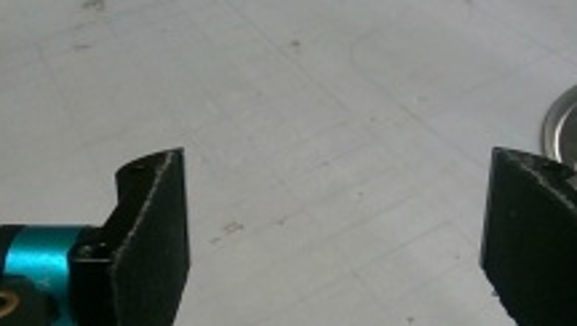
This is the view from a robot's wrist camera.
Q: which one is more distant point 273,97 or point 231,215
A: That would be point 273,97.
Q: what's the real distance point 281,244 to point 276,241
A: Approximately 0.3 cm.
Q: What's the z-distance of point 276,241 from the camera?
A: 24.2 cm, roughly.
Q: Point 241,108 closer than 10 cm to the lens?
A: No.
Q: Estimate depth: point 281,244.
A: Point 281,244 sits about 24.0 cm away.
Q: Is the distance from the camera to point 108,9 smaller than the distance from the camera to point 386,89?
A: No.
